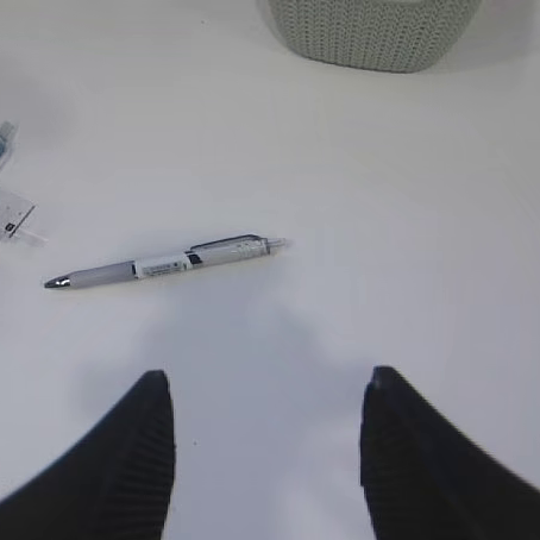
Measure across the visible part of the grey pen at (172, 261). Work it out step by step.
Physical span ≈ 14.8 cm
Opposite edges: (46, 287), (282, 239)
Apparent span = √((282 − 46)² + (287 − 239)²) = 241 px
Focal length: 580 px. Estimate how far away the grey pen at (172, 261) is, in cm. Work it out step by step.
Distance = focal length × physical span ÷ apparent span = 580 × 14.8 ÷ 241 = 35.6 cm
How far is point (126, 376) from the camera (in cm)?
34.1
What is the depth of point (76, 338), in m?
0.351
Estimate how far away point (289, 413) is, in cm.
33.1
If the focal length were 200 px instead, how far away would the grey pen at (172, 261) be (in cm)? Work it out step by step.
Distance = focal length × physical span ÷ apparent span = 200 × 14.8 ÷ 241 = 12.3 cm
